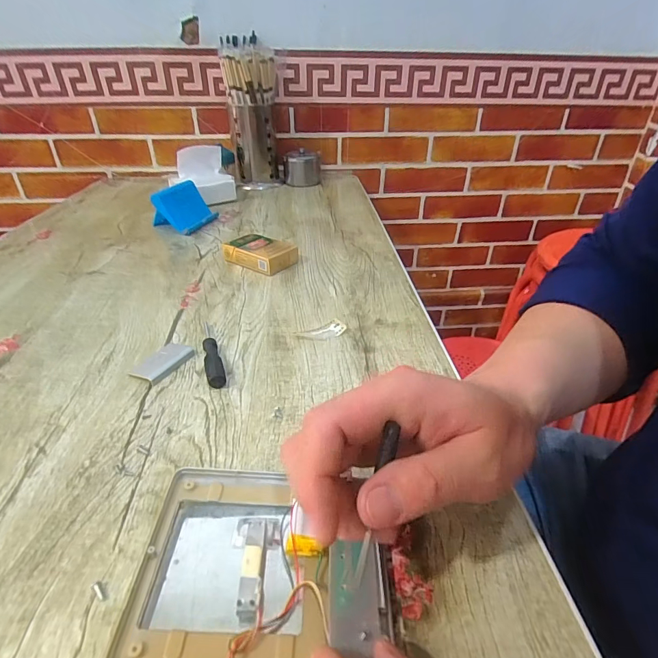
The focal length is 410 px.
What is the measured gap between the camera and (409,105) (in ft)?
3.097

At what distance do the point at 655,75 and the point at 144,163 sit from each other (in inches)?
47.61

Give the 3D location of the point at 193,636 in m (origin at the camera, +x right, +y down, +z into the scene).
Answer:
(-0.061, 0.139, 0.186)

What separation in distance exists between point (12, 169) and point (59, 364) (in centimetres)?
83.9

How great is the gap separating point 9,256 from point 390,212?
2.691 ft

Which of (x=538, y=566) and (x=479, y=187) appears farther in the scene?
(x=479, y=187)

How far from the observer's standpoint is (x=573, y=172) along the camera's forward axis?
3.517 ft

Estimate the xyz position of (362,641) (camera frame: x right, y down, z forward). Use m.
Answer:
(0.015, 0.140, 0.183)

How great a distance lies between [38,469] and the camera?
0.274 metres

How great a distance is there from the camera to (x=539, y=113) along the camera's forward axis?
986mm

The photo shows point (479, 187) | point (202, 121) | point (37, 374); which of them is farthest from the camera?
point (479, 187)

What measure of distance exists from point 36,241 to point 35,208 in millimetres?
523

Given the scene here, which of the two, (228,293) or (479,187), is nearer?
(228,293)

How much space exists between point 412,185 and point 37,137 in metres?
0.868

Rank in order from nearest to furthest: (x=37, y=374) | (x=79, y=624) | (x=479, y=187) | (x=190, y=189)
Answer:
1. (x=79, y=624)
2. (x=37, y=374)
3. (x=190, y=189)
4. (x=479, y=187)

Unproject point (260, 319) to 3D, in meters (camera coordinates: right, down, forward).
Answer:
(-0.072, -0.011, 0.434)

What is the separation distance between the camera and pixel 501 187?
1081 mm

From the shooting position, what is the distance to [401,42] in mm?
1202

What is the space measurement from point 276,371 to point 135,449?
0.406ft

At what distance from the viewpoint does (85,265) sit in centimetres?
55.1

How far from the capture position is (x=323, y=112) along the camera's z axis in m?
0.927

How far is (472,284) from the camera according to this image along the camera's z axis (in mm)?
1242

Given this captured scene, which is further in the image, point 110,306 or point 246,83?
point 246,83
